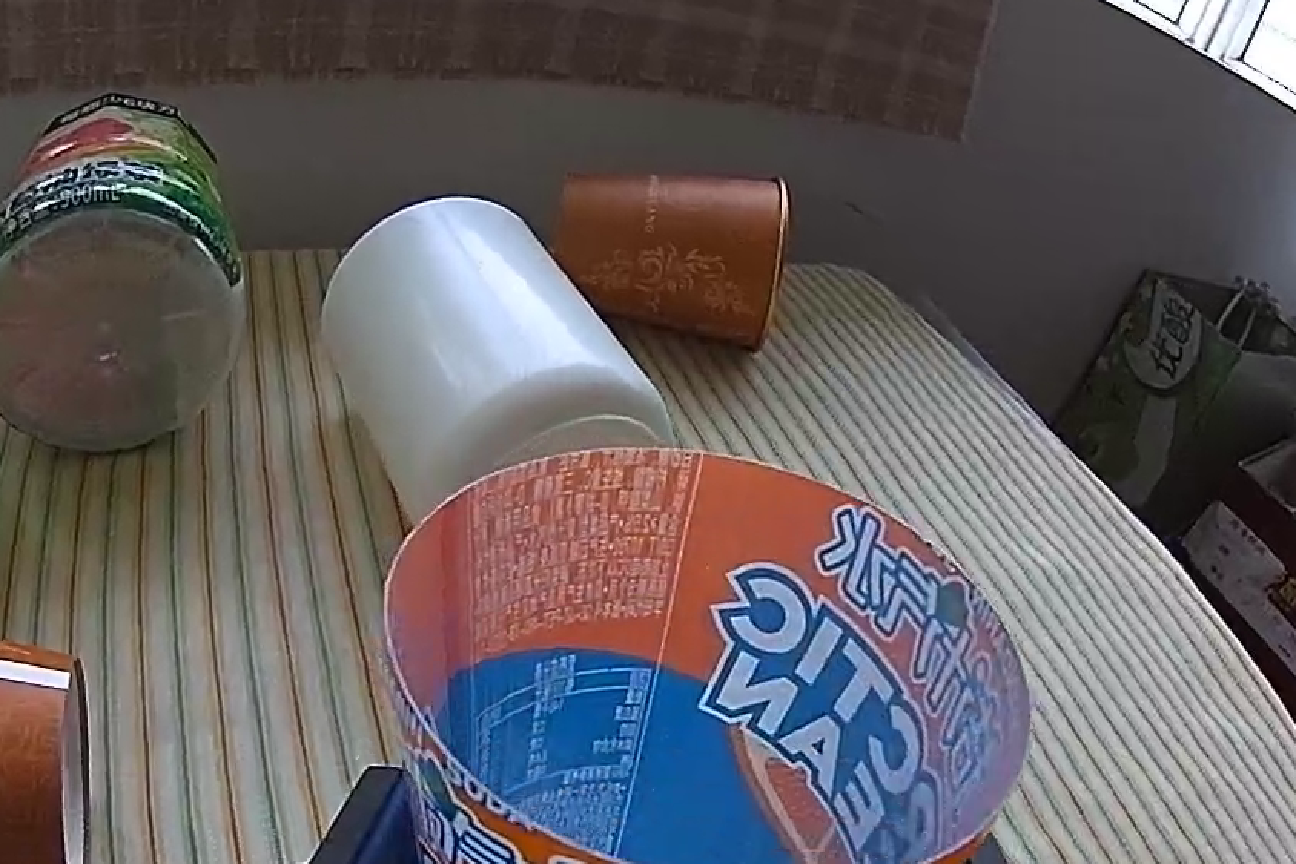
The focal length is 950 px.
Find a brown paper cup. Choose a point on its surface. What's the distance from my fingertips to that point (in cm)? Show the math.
Where the fingertips would meet: pixel (654, 799), depth: about 13.1 cm
Brown paper cup: pixel (650, 249), depth: about 34.0 cm
Ahead = object depth - fingertip depth = 34.0 - 13.1 = 20.9 cm
Right of the fingertips: about -0.2 cm
Down from the fingertips: about -14.8 cm
Total distance = sqrt(ahead^2 + right^2 + down^2) = sqrt(20.9^2 + (-0.2)^2 + (-14.8)^2) = 25.6 cm
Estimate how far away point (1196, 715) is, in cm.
29.8
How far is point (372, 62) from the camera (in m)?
0.356
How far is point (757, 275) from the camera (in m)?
0.340
